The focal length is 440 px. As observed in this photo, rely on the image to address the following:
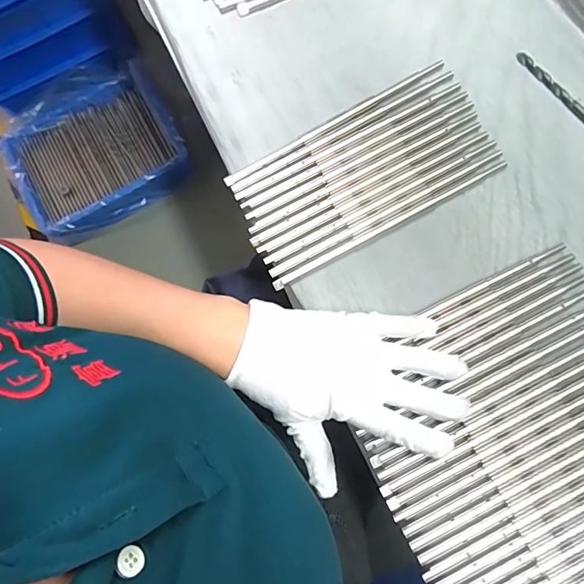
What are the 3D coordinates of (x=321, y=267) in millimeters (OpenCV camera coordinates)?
(24, -19, 348)

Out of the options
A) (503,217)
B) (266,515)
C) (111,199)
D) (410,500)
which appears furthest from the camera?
(111,199)

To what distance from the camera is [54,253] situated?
32.2 centimetres

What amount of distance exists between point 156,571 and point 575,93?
0.45m

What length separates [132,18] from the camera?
142.8 cm

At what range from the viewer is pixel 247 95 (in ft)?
1.29

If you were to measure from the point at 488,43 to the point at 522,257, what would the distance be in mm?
194

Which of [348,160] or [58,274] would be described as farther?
[348,160]

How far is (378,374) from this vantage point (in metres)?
0.31

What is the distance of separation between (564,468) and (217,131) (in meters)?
0.38

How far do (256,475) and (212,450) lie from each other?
0.088 ft

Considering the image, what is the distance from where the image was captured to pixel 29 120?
1164 mm

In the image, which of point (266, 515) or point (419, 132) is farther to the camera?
point (419, 132)

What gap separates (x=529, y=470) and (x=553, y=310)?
11.8 cm

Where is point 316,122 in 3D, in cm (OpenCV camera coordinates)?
(2.1, -14.4, 37.5)

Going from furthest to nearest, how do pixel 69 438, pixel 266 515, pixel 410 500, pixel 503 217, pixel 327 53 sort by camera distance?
pixel 327 53 → pixel 503 217 → pixel 410 500 → pixel 266 515 → pixel 69 438

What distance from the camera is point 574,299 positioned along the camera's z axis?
1.073 feet

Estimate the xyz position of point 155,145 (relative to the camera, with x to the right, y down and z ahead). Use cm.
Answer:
(-35.0, -37.5, 114.3)

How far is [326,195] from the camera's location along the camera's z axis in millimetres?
359

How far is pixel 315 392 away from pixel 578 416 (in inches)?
7.51

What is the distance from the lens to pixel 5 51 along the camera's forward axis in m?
1.09

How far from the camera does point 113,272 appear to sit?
0.31 metres
